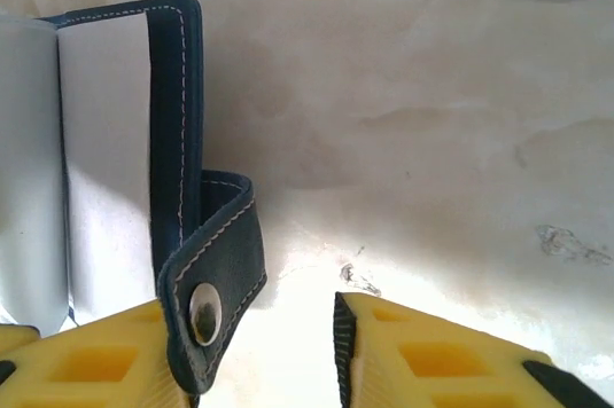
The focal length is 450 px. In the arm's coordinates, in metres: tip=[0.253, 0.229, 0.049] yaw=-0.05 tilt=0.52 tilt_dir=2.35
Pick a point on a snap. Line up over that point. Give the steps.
Snap: pixel (203, 308)
Spot straight below the gripper: (269, 313)
Offset right in the image ≈ -0.003 m
Offset up in the image ≈ 0.010 m
Image right, in the arm's axes = (cos(yaw), sin(yaw)) = (cos(-0.05), sin(-0.05)) = (0.999, -0.050)
Image up, in the arm's axes = (-sin(yaw), cos(yaw)) = (0.050, 0.999)
Move = offset right × image right + offset up × image up = -0.003 × (0.999, -0.050) + 0.010 × (0.050, 0.999) = (-0.002, 0.010) m
New position = tip + move = (0.253, 0.229) + (-0.002, 0.010) = (0.251, 0.239) m
Length of the move = √((-0.002)² + 0.010²) = 0.010 m
Lined up before the move (within 0.02 m)? 0.010 < 0.02, so yes
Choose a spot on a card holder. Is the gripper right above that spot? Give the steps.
Card holder: pixel (175, 126)
Spot straight below the gripper: (269, 313)
Offset right in the image ≈ -0.025 m
Offset up in the image ≈ 0.038 m
Image right, in the arm's axes = (cos(yaw), sin(yaw)) = (cos(-0.05), sin(-0.05)) = (0.999, -0.050)
Image up, in the arm's axes = (-sin(yaw), cos(yaw)) = (0.050, 0.999)
Move = offset right × image right + offset up × image up = -0.025 × (0.999, -0.050) + 0.038 × (0.050, 0.999) = (-0.023, 0.039) m
New position = tip + move = (0.253, 0.229) + (-0.023, 0.039) = (0.230, 0.268) m
Length of the move = √((-0.023)² + 0.039²) = 0.045 m
Lined up (within 0.02 m)? 0.045 ≥ 0.02, so no
